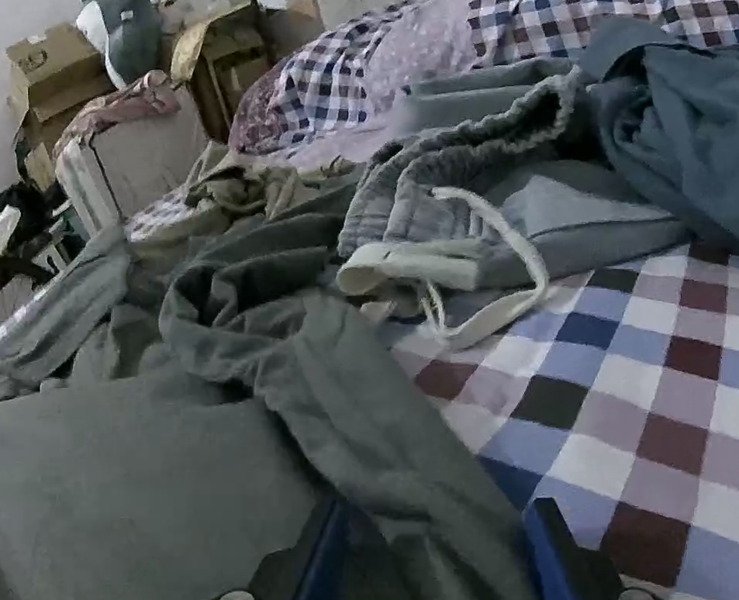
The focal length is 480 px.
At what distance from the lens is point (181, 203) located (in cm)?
83.4

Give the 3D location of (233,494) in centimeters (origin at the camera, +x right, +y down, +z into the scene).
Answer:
(-4.7, 6.2, 14.5)

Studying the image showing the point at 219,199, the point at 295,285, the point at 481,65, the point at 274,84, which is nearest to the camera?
the point at 295,285

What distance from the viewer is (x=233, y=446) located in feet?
0.537

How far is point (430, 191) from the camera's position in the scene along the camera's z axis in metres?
0.281

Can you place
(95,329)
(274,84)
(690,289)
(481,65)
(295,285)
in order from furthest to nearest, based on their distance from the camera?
(274,84), (481,65), (95,329), (295,285), (690,289)

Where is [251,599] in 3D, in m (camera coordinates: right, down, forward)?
(-0.023, 0.051, 0.071)

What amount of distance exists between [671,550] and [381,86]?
0.843m

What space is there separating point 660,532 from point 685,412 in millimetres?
54

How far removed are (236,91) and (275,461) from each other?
4.831 feet

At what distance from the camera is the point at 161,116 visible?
4.066 feet

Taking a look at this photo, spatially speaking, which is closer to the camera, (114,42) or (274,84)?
(274,84)

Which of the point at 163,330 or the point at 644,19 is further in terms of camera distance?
the point at 644,19

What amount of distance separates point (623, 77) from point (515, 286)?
184 millimetres

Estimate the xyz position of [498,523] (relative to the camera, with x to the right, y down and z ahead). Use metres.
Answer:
(0.034, 0.059, 0.113)

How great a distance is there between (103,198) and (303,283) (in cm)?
119.2

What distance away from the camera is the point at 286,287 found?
265mm

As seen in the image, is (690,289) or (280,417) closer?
(280,417)

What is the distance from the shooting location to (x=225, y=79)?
1.361 meters

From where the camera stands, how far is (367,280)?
0.813 feet

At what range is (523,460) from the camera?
14.7 centimetres

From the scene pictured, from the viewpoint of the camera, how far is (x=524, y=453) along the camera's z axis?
0.149 meters

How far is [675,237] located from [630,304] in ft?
0.238
